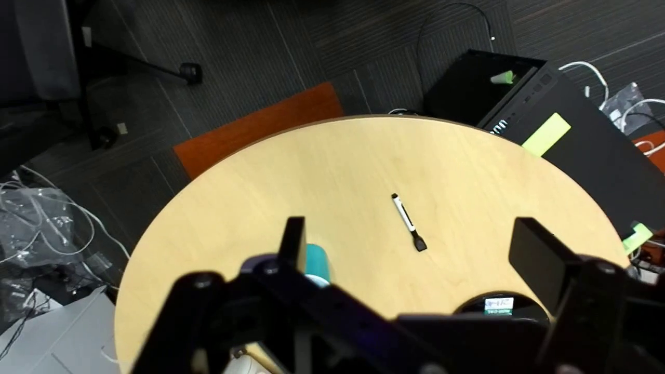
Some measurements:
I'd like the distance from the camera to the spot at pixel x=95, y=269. 165.6 cm
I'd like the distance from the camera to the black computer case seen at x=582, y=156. 86.9 cm
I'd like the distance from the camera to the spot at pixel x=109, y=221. 158.1 cm
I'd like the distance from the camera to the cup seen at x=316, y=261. 66.0 cm
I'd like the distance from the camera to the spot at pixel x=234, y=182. 63.4 cm
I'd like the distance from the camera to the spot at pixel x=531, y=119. 83.8 cm
